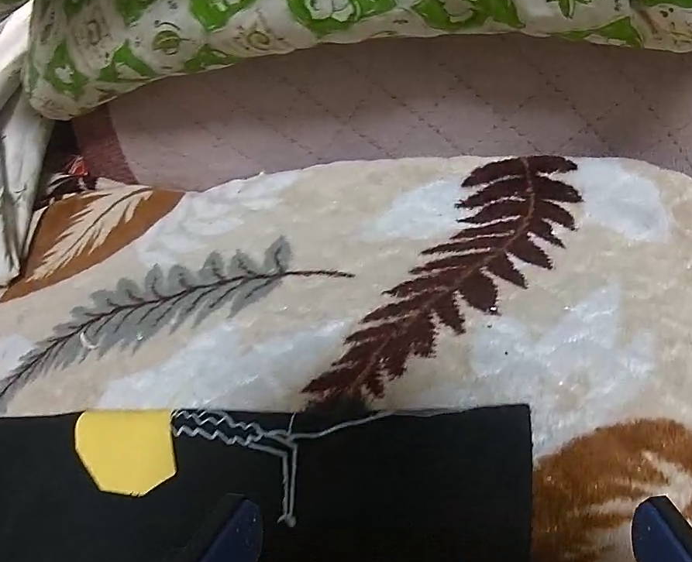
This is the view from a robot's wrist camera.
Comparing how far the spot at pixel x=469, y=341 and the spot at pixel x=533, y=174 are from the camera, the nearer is the spot at pixel x=469, y=341.
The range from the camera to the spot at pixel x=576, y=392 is six inches.
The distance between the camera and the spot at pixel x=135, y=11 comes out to eight inches.
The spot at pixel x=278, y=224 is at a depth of eleven inches.
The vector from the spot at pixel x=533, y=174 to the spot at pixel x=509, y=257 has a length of two inches.
